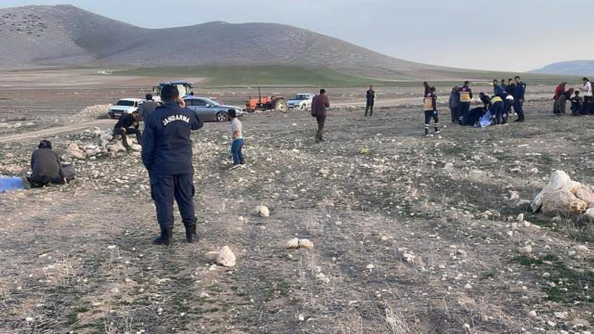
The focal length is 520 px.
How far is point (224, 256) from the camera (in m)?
5.523
